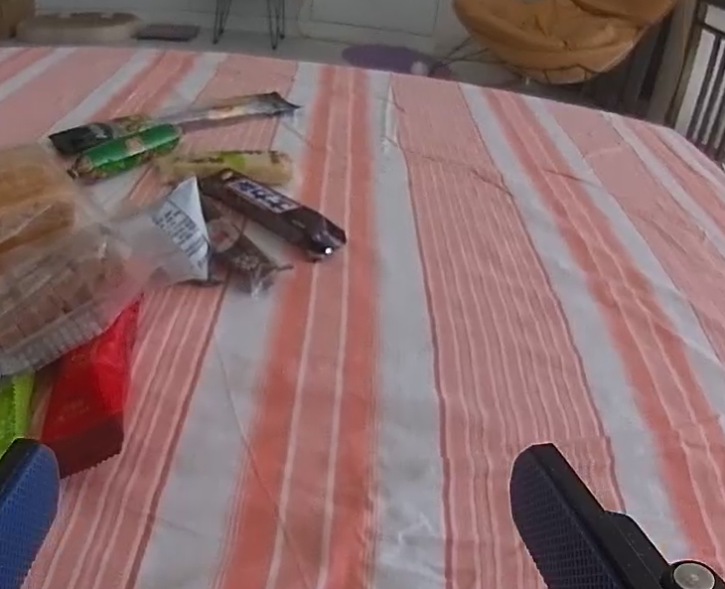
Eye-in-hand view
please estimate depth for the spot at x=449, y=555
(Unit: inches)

Its depth is about 8 inches.

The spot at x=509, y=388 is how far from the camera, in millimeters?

About 284 millimeters from the camera.

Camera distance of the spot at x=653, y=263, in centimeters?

Estimated at 41 centimeters.

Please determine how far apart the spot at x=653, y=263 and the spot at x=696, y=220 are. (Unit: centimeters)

Around 12 centimeters, point to point.

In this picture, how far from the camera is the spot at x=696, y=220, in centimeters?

About 49 centimeters from the camera.

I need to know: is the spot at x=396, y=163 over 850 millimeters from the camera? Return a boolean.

false

